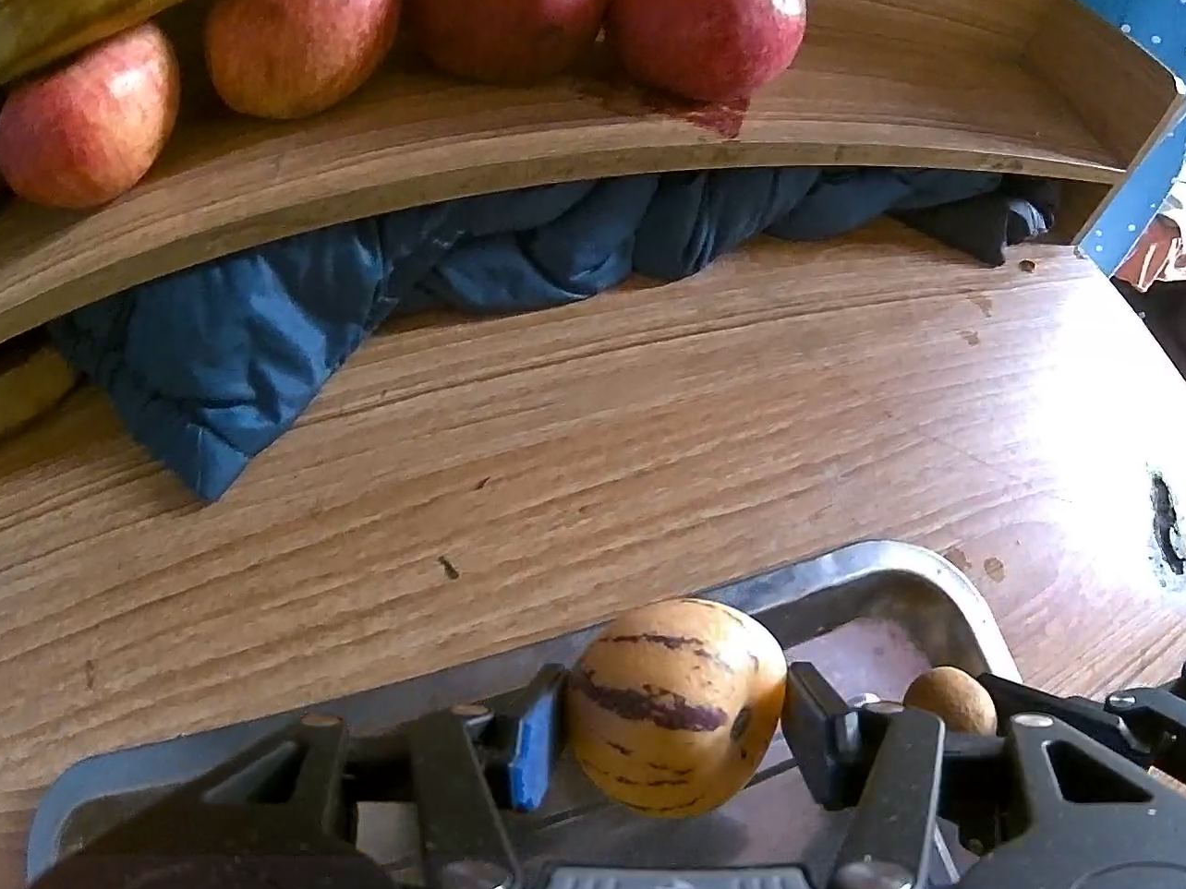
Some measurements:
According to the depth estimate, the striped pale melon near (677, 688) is 12.0 centimetres from the camera.
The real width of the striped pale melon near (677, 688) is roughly 4.1 centimetres.
